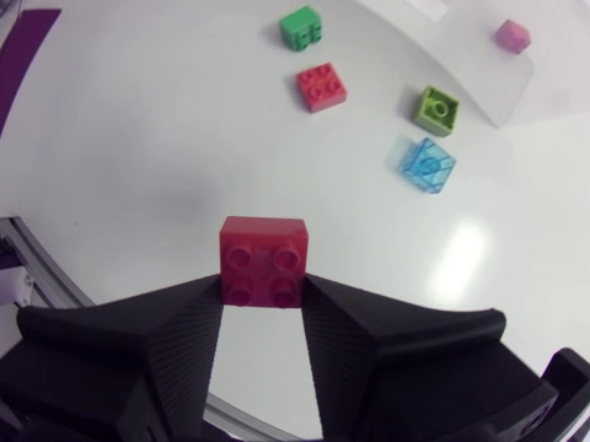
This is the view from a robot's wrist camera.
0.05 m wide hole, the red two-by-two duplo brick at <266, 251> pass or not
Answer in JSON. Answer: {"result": true}
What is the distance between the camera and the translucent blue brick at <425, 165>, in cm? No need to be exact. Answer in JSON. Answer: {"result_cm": 19}
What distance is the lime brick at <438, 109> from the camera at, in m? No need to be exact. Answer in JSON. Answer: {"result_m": 0.19}
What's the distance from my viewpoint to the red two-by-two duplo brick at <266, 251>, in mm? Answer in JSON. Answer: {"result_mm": 95}
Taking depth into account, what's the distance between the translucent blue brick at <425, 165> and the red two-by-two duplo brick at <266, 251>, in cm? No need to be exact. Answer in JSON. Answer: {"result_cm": 16}
